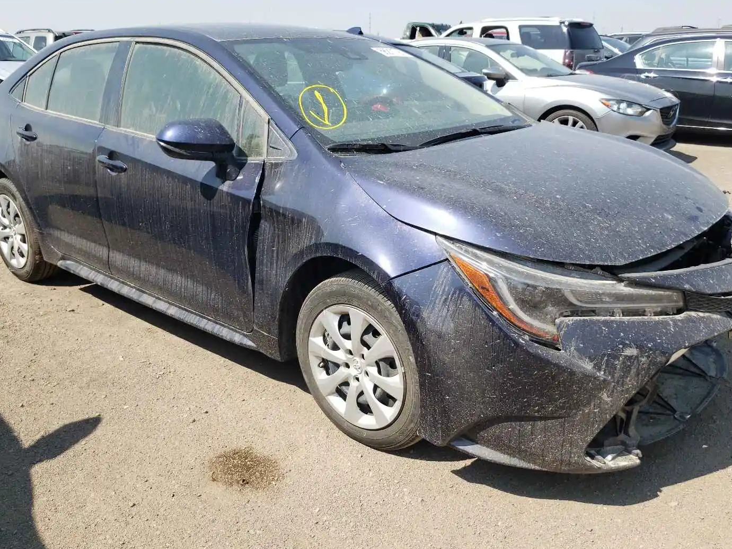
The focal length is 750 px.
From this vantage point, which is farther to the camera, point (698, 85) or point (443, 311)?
point (698, 85)

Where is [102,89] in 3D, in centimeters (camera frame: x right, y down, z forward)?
(-149, -104, 422)

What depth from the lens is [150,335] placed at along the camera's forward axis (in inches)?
174

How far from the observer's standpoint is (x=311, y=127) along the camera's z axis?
3.32m

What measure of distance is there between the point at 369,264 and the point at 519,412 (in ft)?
2.58

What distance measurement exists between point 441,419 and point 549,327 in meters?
0.55

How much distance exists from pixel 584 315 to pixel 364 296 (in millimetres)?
845

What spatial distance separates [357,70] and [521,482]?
2183 millimetres

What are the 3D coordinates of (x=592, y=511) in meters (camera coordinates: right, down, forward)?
(0.85, 0.89, 2.80)

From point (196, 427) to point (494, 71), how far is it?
303 inches

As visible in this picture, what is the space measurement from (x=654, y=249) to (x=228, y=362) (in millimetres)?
2300

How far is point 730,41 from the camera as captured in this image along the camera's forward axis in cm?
1023

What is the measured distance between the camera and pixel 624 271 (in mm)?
2711

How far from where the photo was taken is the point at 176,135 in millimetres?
3279

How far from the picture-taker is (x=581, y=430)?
2.63 m

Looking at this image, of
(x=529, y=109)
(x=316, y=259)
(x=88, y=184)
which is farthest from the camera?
(x=529, y=109)

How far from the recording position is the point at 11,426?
347cm

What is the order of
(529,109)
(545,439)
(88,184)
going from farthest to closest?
(529,109) → (88,184) → (545,439)

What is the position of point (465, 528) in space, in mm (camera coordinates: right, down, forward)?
(363, 931, 2723)

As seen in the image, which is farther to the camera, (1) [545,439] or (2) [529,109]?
(2) [529,109]

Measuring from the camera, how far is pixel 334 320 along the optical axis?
3.14 m

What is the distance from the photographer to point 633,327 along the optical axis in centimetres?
261
